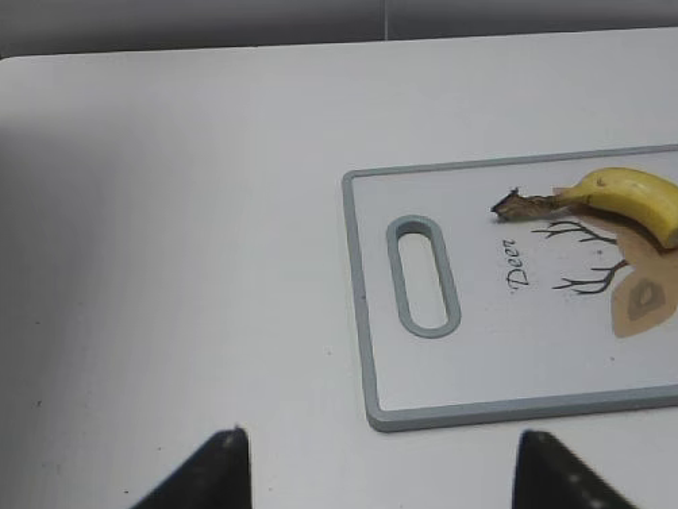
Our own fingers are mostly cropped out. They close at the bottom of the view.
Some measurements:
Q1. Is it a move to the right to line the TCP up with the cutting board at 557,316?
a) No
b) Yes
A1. b

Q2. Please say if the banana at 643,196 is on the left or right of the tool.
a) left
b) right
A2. b

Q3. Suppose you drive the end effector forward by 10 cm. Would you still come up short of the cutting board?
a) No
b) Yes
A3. b

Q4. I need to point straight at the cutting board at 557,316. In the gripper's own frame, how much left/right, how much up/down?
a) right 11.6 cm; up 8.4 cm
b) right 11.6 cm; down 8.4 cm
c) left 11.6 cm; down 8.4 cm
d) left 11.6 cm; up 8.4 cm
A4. b

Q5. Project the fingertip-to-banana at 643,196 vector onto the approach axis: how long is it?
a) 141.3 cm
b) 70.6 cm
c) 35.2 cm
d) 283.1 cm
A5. c

